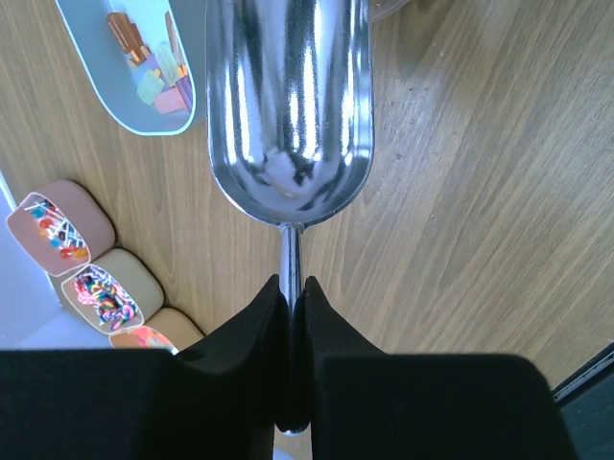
<question>Depth to the silver scoop at <288, 105>, please. (Unit: centimeters) Digits only.</question>
<answer>11.7</answer>
<question>The silver scoop at <288, 105> is how far from the point at <99, 117> (centimeters)? Digits only.</question>
<answer>32.5</answer>
<question>Please compare the point at <181, 164> and the point at <553, 329> and say which is nearer to the camera.</question>
<answer>point at <553, 329></answer>
<question>Say the depth of the point at <99, 117>. (Unit: centimeters) Digits only.</question>
<answer>36.3</answer>
<question>what depth is the point at <256, 44> at
(Unit: centimeters) Digits only.</question>
<answer>11.3</answer>
